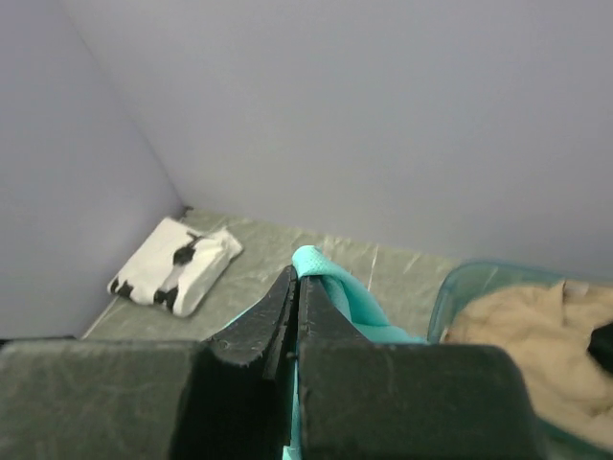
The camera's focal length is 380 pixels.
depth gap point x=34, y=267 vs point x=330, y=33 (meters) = 0.23
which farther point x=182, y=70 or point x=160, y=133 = point x=160, y=133
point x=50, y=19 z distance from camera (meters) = 0.69
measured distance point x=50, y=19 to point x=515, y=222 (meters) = 0.91
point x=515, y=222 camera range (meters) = 0.63
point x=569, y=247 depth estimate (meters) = 0.62
